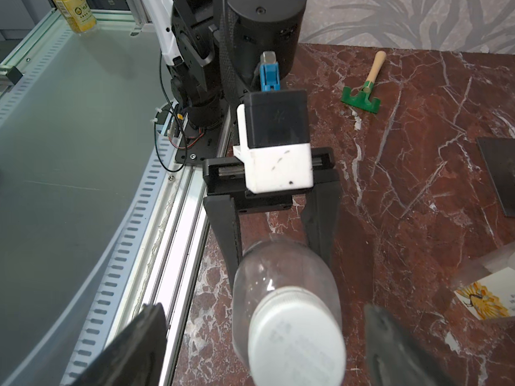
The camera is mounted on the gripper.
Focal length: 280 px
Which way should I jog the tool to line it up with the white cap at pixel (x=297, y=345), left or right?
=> Right for the white cap at pixel (x=297, y=345).
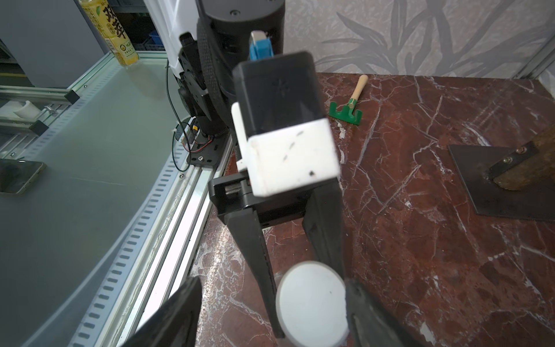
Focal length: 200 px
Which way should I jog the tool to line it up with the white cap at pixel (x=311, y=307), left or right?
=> Right for the white cap at pixel (x=311, y=307).
